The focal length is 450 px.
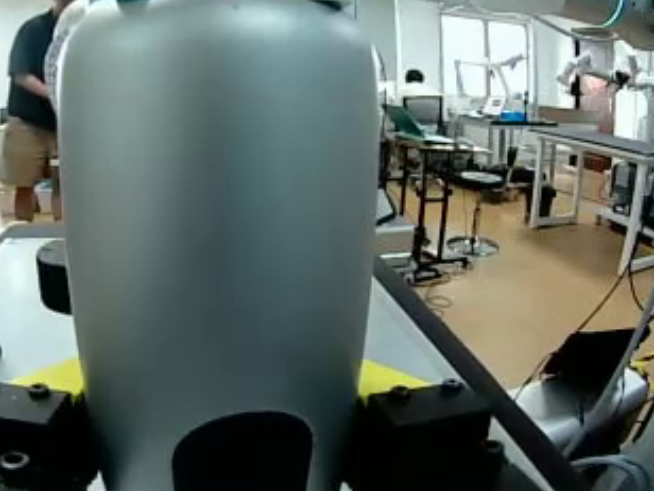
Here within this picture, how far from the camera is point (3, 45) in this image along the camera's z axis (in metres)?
4.033

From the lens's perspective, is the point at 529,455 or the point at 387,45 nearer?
the point at 529,455

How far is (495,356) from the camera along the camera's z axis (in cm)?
175.7

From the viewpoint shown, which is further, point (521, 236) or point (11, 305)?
point (521, 236)

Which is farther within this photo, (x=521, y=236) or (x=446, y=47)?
(x=446, y=47)

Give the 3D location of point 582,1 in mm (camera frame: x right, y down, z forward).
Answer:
(389, -319, 496)

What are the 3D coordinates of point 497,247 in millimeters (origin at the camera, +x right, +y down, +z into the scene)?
(1195, 39, 2967)

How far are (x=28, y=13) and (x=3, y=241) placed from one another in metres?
5.241

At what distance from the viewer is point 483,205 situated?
4.059 m

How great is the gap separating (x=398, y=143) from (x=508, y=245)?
1188 mm

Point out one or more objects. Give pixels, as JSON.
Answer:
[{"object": "probe", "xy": [215, 313]}]

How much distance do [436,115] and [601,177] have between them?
2403 mm

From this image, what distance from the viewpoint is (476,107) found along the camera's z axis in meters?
4.972

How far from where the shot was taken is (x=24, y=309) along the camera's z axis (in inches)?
17.61

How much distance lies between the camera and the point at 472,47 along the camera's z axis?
5.158 meters

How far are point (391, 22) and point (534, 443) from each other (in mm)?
5328

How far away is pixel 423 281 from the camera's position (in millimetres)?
2452

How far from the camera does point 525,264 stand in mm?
2680
